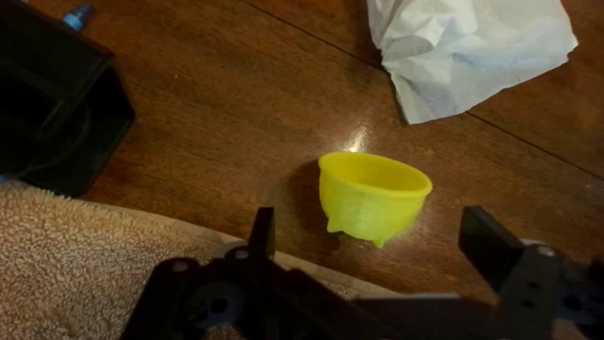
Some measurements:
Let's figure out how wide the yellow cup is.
approx. 5.0cm
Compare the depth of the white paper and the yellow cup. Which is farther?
the white paper
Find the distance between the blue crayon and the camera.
approx. 17.9cm
